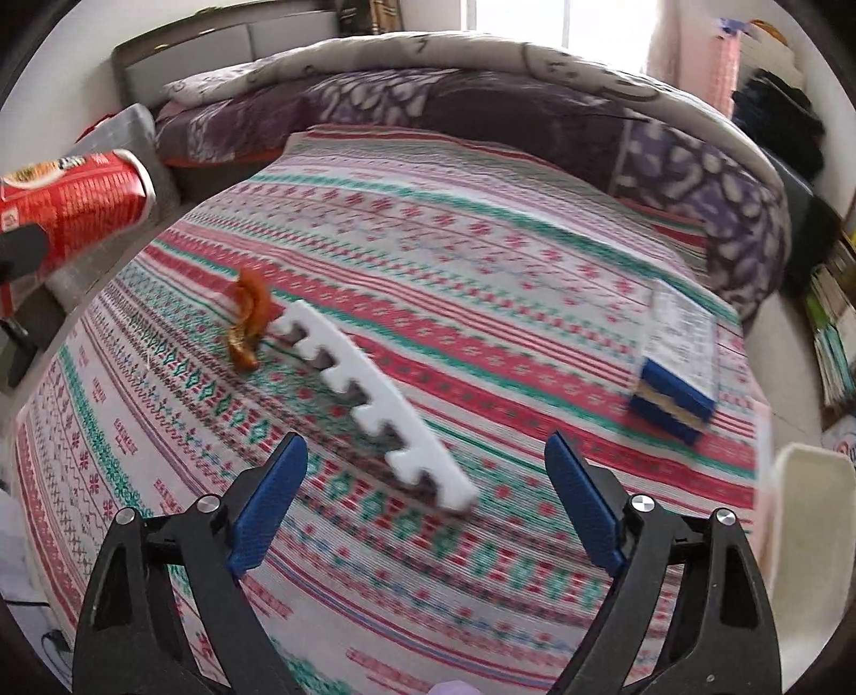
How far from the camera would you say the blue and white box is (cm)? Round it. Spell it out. thirteen centimetres
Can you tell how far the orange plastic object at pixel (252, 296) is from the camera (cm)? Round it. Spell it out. nineteen centimetres
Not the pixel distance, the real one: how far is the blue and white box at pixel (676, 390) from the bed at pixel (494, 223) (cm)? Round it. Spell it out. seventeen centimetres
